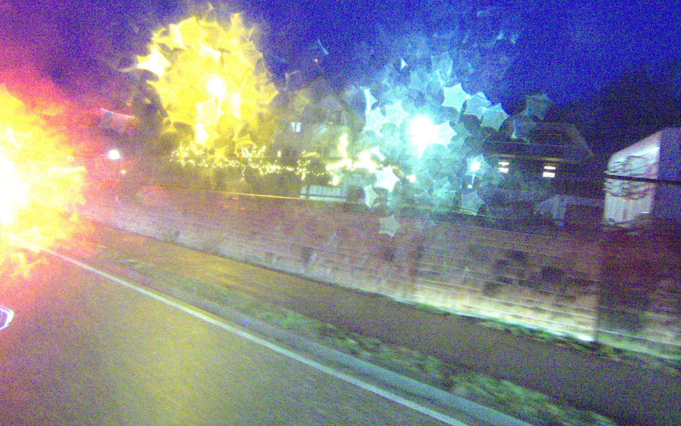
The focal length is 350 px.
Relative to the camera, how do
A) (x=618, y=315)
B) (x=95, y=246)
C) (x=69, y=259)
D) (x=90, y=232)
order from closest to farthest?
(x=618, y=315), (x=69, y=259), (x=95, y=246), (x=90, y=232)

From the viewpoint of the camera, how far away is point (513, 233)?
6.43 meters

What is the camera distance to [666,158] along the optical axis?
795 cm

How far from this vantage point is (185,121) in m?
35.1

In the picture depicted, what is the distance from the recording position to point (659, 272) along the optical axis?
19.6 ft

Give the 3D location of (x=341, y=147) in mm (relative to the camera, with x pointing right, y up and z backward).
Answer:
(-47, 4827, -23403)

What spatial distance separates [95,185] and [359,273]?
1283 centimetres

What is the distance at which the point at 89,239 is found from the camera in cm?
835

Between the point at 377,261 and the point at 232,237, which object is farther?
the point at 232,237

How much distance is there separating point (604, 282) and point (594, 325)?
0.73m

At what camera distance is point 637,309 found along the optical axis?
5.93 metres

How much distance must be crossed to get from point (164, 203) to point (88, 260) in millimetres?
4444

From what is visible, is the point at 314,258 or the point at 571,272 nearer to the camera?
the point at 571,272

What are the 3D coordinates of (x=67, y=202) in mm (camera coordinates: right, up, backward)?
(-12997, 925, -16594)

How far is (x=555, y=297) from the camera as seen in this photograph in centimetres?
619

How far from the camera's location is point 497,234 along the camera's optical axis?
21.1 ft

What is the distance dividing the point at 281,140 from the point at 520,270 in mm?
27509

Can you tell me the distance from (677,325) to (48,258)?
11.4 meters

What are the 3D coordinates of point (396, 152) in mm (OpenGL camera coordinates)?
(1127, 1404, -7251)

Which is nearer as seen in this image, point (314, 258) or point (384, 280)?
point (384, 280)

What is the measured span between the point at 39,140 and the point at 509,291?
55.5 meters

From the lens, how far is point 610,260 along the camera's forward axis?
240 inches

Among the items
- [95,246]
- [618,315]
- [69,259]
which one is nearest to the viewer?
[618,315]
